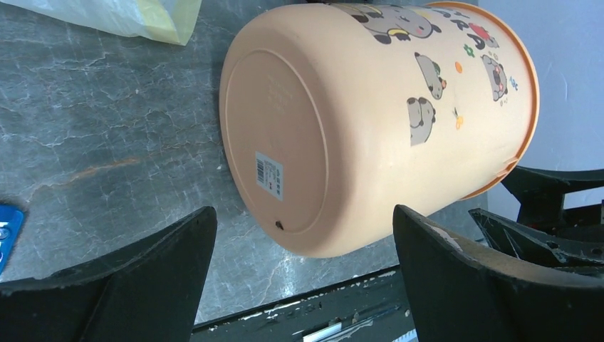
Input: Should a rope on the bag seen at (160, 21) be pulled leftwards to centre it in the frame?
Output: no
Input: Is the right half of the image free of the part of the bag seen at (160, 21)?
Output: yes
